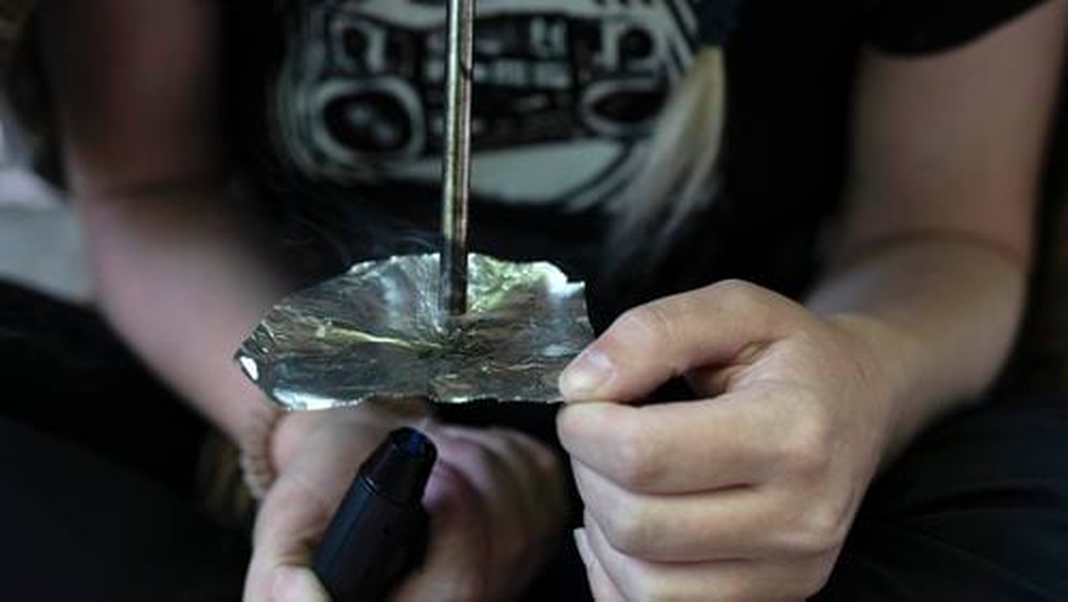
Measure the crumpled foil for me, longest side.
[A] 3.7 inches
[B] 6.5 inches
[A] 3.7 inches
